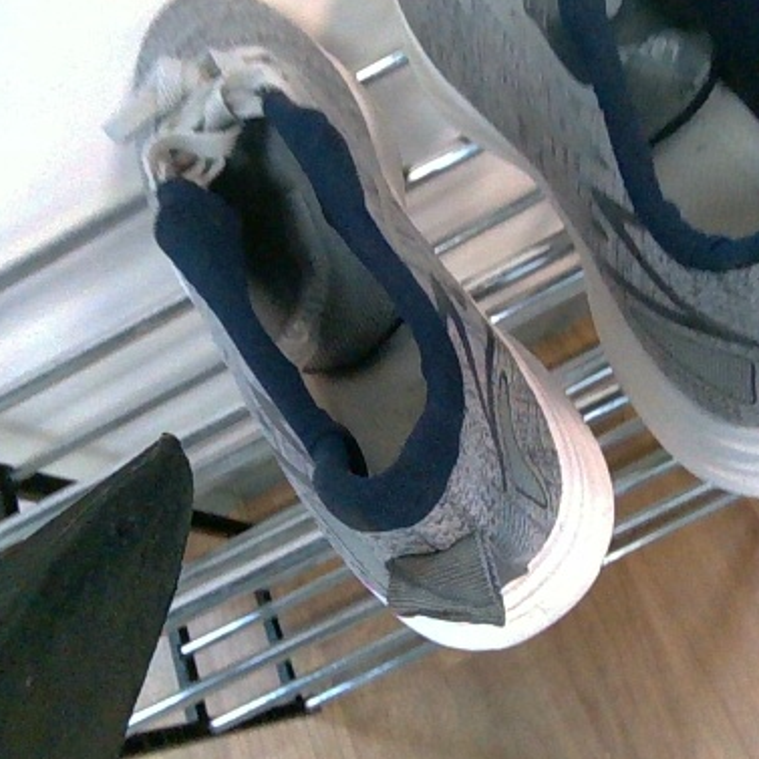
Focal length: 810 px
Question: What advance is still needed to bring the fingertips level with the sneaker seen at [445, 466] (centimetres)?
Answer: 4.2 cm

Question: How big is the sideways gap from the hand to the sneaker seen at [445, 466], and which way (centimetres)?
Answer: Left: 0.7 cm

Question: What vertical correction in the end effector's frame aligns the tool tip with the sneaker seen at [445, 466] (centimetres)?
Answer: Down: 3.7 cm

